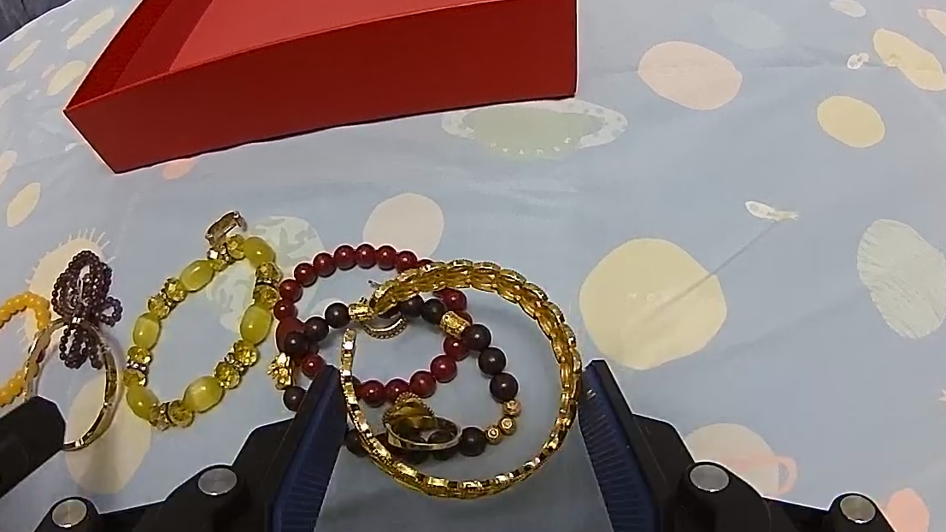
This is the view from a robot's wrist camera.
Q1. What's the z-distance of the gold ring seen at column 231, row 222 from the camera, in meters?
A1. It's roughly 0.20 meters from the lens.

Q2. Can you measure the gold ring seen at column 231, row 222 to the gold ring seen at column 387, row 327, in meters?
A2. They're about 0.08 meters apart.

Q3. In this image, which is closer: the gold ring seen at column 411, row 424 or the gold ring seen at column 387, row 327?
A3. The gold ring seen at column 411, row 424 is in front.

